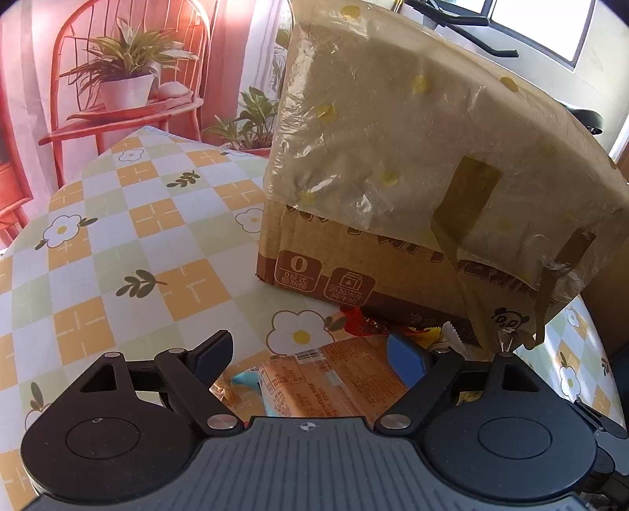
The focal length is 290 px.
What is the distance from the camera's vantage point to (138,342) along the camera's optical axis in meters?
0.200

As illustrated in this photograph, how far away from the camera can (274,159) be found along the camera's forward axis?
0.176 m

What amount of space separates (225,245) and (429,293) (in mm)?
197

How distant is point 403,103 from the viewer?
13.0cm

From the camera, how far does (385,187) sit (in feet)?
0.546

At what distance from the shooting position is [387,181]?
6.44 inches

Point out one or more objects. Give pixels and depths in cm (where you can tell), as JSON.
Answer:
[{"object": "orange snack packet", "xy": [326, 385]}, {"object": "checked flower-print cloth", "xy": [117, 244], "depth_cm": 25.7}, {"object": "potted plant", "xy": [121, 83], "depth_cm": 48.9}]

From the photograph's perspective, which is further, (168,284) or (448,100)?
(168,284)

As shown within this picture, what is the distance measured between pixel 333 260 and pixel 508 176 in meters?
0.138

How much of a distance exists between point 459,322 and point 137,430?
260 millimetres

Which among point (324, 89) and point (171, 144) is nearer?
point (324, 89)

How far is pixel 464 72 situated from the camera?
0.347ft

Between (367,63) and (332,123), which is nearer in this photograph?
(367,63)

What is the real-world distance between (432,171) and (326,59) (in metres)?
0.085

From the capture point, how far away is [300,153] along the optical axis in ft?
0.543

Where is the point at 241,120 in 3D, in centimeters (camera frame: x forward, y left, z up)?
(80.4, 20.1, 43.9)

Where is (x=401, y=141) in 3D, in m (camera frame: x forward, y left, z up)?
(0.145, -0.051, 0.067)

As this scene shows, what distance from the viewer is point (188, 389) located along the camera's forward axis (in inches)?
2.84
